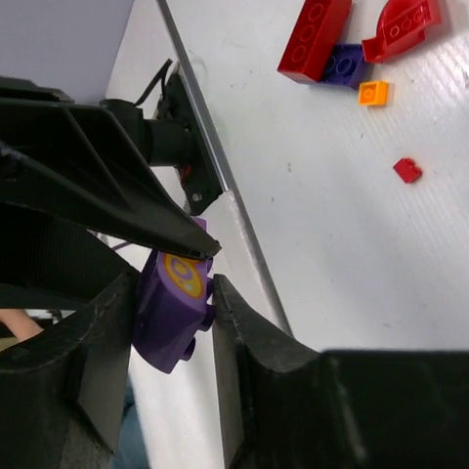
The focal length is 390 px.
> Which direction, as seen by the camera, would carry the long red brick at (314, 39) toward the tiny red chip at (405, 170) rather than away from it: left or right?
right
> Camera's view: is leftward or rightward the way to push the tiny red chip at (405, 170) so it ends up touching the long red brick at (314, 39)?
leftward
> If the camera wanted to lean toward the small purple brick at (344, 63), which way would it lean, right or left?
right
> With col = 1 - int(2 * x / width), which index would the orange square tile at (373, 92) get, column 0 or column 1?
column 0
